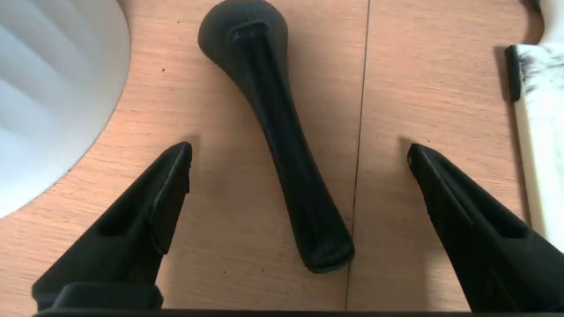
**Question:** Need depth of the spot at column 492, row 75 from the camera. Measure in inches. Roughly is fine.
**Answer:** 6 in

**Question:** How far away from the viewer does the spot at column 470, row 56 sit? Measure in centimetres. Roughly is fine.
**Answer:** 15 cm

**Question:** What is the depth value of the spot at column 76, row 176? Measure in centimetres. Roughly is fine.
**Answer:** 14 cm

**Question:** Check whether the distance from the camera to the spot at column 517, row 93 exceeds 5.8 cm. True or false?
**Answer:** true

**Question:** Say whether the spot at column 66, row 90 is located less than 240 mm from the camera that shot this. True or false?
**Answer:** true

